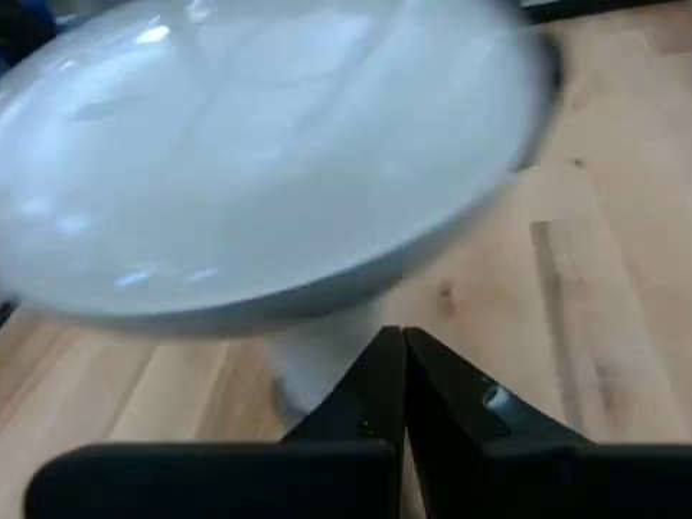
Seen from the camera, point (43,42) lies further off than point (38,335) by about 282 mm.
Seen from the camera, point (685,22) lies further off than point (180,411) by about 170 mm.
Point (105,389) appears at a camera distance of 264 mm.
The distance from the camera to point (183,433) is 232 mm.
